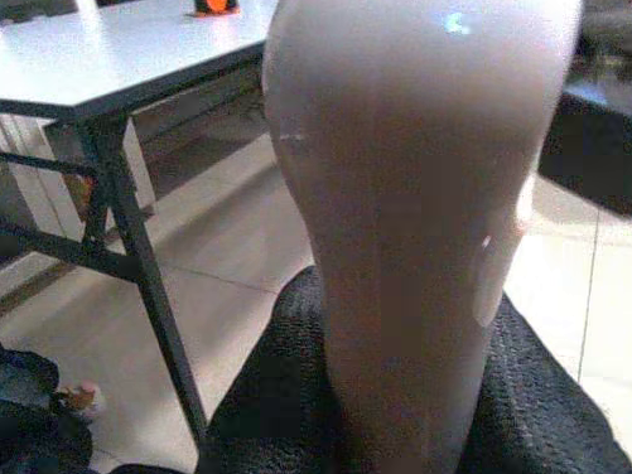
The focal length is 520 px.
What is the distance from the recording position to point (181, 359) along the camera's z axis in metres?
0.740

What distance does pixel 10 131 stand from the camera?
4.266 feet

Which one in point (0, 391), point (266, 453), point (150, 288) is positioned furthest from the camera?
point (0, 391)

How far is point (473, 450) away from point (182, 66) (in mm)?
622

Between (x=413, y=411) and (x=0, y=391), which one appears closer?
(x=413, y=411)

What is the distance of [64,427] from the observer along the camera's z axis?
36.17 inches

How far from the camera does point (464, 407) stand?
0.059 metres

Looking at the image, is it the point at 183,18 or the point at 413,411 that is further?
the point at 183,18

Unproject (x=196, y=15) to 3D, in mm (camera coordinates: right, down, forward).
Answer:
(-217, -403, 963)

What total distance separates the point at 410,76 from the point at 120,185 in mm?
583

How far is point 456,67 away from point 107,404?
114.3cm

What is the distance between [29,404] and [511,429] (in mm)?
1000

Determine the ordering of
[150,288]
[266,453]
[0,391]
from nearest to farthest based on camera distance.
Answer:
[266,453], [150,288], [0,391]

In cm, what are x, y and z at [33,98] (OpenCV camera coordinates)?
(-28.3, -13.8, 53.6)

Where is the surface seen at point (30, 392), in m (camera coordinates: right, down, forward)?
(-0.494, 0.271, 0.906)

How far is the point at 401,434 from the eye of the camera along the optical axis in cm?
5.9

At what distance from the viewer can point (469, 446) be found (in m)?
0.063

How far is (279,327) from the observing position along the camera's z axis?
0.237ft

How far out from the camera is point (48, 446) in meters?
0.847

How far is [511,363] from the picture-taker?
2.50 inches

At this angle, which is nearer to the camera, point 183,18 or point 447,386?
point 447,386

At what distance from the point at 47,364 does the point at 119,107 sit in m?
0.648
